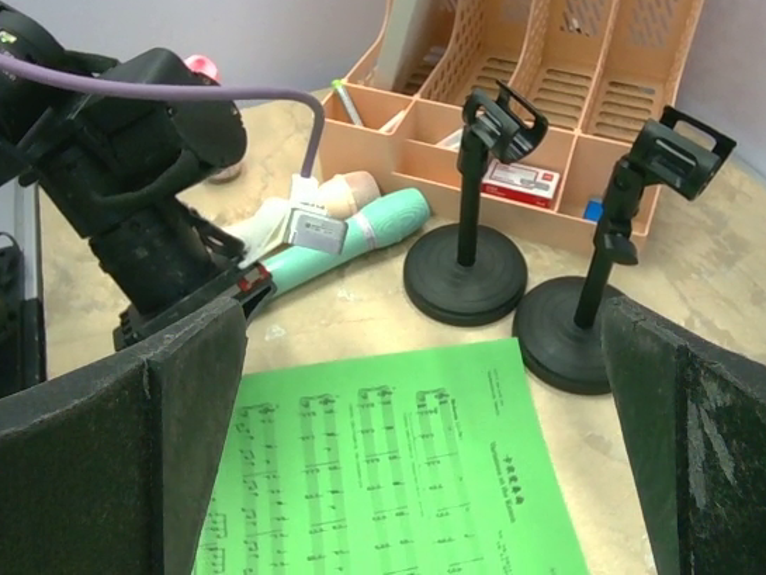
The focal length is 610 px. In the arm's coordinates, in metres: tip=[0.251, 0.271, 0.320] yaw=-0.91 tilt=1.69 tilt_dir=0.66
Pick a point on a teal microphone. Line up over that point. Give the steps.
Teal microphone: at (395, 215)
Spot straight below the gripper: below the picture
Gap right in the picture ≈ -0.031 m
Gap up in the picture ≈ 0.325 m
Picture right, in the arm's axes = (cos(yaw), sin(yaw)) = (cos(-0.91), sin(-0.91)) = (0.614, -0.790)
Picture up, in the arm's axes = (-sin(yaw), cos(yaw)) = (0.790, 0.614)
Move = gap right × picture right + gap up × picture up = -0.031 × (0.614, -0.790) + 0.325 × (0.790, 0.614) = (0.238, 0.224) m
Goal = tip + move = (0.251, 0.271) + (0.238, 0.224) = (0.489, 0.495) m
Length of the move = √(0.238² + 0.224²) = 0.327 m
Lined up already (within 0.02 m)? 0.327 ≥ 0.02, so no
